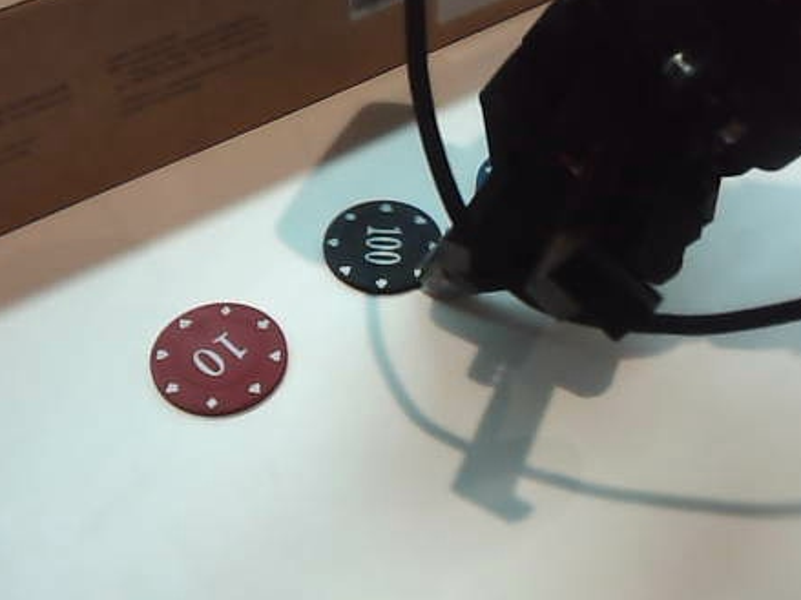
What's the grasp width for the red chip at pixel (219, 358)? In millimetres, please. That'd be about 39 mm.
